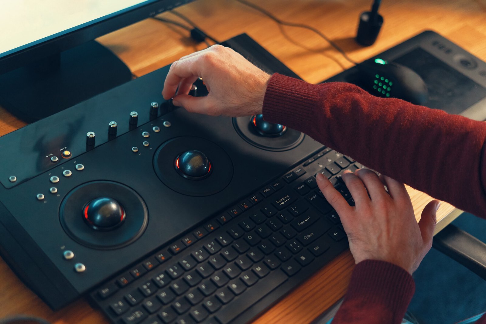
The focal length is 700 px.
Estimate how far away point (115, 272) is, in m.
0.92
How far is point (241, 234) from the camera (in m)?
0.98
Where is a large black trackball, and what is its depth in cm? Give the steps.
Position in the image: (104, 213)
Edge pixels: (83, 212), (126, 215)
Apparent span = sqrt((126 - 83)**2 + (215 - 212)**2) = 43 px
Actual span ~ 5.8 cm
Distance from the camera = focal length * actual span / apparent span = 700 * 5.8 / 43 = 94.4 cm
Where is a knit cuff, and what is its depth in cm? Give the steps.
Position in the image: (382, 284)
Edge pixels: (351, 276), (413, 293)
Apparent span = sqrt((413 - 351)**2 + (293 - 276)**2) = 64 px
Actual span ~ 8.8 cm
Distance from the camera = focal length * actual span / apparent span = 700 * 8.8 / 64 = 96.3 cm
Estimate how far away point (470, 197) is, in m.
1.01
